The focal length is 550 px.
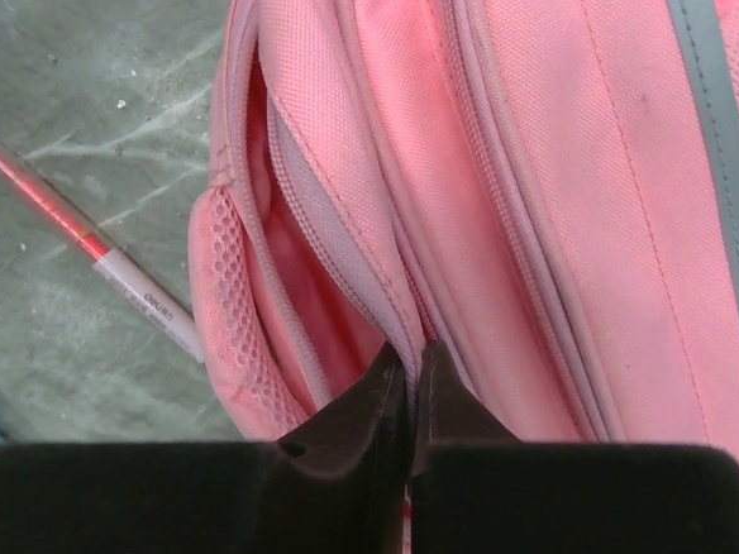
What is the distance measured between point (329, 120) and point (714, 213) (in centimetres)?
9.9

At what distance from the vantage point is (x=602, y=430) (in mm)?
140

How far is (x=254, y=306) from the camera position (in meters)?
0.16

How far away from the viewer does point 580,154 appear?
13.3cm

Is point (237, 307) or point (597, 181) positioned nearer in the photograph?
point (597, 181)

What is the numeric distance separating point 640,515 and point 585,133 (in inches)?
4.79

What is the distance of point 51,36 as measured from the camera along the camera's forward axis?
0.19m

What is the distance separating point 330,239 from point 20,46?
5.37 inches

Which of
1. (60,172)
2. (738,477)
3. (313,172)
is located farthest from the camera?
(60,172)

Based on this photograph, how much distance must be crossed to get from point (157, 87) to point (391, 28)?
0.10 m

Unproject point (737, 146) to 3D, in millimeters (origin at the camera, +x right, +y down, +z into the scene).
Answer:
(93, -33, 128)

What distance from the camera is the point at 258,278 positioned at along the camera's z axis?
0.16 metres

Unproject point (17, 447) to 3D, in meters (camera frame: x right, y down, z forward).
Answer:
(-0.021, 0.010, 0.036)

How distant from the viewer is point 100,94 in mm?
194

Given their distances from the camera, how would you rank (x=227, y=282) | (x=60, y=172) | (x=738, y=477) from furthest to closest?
(x=60, y=172) → (x=227, y=282) → (x=738, y=477)

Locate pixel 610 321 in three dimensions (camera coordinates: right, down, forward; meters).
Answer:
(0.062, 0.012, 0.134)

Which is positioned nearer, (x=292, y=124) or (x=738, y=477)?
(x=738, y=477)

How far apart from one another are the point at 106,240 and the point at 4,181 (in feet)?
0.11

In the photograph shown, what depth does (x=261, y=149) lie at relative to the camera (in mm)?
159

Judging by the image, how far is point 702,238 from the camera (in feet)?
0.43

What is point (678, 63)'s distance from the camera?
0.421 feet

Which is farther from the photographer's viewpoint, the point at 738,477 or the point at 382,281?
the point at 382,281

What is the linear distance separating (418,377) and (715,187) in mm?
91
